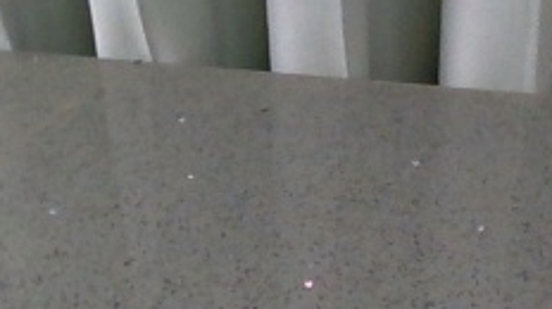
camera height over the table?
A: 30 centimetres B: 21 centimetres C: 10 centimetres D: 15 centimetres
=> A
